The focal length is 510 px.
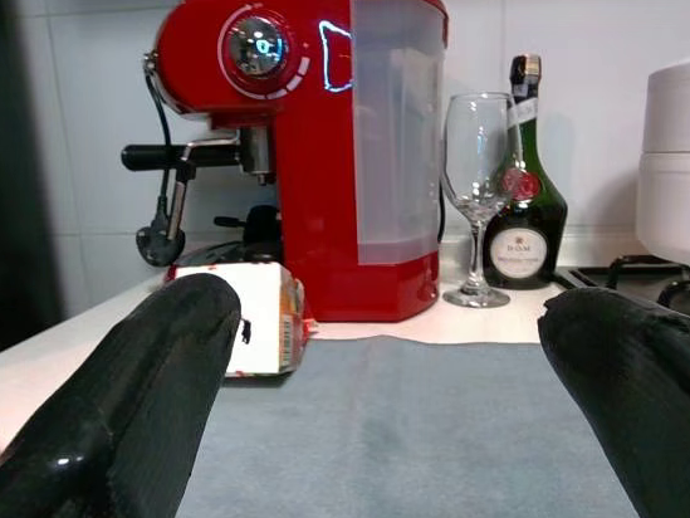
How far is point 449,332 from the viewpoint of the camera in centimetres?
42.4

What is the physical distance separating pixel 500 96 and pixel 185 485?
1.572 ft

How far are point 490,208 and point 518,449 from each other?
11.59 inches

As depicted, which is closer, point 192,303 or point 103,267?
point 192,303

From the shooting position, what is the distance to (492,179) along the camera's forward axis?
19.71 inches

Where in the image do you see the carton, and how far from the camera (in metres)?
(257,316), 0.328 metres

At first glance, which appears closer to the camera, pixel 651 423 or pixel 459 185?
pixel 651 423

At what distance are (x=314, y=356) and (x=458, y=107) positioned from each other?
28.6 centimetres

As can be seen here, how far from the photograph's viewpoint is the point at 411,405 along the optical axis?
290mm

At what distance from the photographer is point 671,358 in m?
0.07

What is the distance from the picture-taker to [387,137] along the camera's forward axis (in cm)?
42.9

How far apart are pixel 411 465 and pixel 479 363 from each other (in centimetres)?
13.3

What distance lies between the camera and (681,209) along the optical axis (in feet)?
1.37

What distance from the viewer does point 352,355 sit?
36.0 centimetres

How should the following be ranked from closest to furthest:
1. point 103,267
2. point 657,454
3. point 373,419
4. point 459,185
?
point 657,454 → point 373,419 → point 459,185 → point 103,267

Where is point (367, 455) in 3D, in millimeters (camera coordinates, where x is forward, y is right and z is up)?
(241, 11, -94)

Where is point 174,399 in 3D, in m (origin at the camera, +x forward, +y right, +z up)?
(0.074, -0.025, -0.020)

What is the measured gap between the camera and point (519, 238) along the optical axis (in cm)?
52.6
